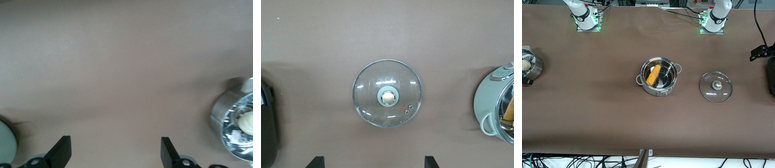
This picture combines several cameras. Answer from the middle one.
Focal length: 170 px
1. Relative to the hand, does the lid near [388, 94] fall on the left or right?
right
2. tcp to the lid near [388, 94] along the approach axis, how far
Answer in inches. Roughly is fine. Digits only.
15
